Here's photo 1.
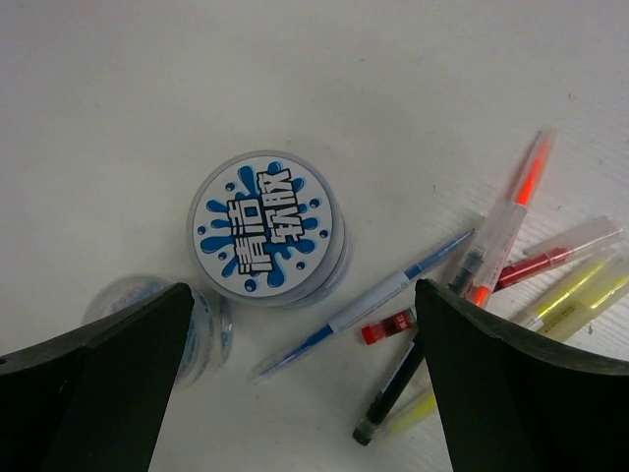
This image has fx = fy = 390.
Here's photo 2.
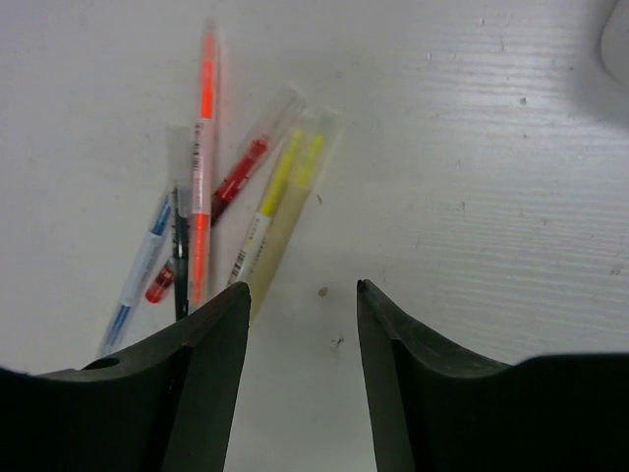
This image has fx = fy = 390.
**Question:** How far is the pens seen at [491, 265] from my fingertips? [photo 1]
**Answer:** Close to 101 mm.

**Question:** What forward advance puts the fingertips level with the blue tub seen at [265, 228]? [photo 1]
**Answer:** The blue tub seen at [265, 228]: 21 mm.

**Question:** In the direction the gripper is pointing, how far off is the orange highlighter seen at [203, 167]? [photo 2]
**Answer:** 74 mm in the pointing direction.

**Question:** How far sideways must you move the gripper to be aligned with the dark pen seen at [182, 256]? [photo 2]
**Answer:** Something like 65 mm left.

